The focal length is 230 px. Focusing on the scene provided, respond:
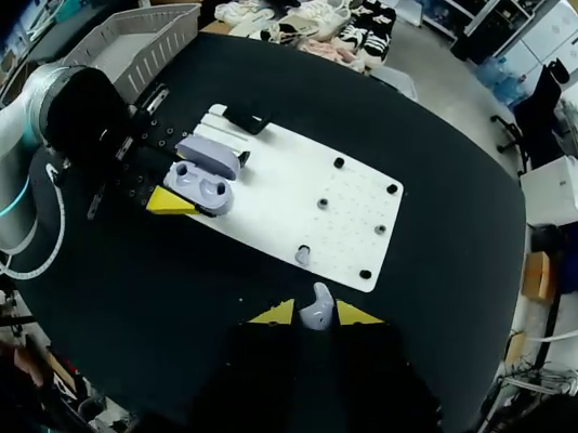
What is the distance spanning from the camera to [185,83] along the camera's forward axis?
31.1 cm

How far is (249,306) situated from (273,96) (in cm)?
29.5

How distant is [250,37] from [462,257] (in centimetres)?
85.6

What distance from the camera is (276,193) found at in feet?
0.899

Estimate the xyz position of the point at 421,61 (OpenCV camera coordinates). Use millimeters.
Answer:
(1165, -1448, 1472)

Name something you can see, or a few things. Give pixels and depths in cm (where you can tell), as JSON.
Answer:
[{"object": "lavender earbud", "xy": [314, 304]}, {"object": "case", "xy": [201, 185], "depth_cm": 14.5}, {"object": "board", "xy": [333, 198], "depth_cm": 27.8}]

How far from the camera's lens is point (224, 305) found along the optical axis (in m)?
0.251

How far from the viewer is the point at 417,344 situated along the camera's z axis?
9.99 inches

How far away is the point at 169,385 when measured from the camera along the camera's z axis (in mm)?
218

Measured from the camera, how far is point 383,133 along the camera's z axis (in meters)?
0.317

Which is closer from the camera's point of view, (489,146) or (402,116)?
(402,116)

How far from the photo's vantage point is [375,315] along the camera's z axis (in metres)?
0.260

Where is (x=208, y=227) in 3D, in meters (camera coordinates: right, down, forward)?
(-0.099, 0.014, 0.267)

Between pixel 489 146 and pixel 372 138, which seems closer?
pixel 372 138

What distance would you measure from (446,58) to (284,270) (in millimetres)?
2732

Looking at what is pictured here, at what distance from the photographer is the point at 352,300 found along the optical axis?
0.862ft

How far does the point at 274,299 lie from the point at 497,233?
1.390 feet
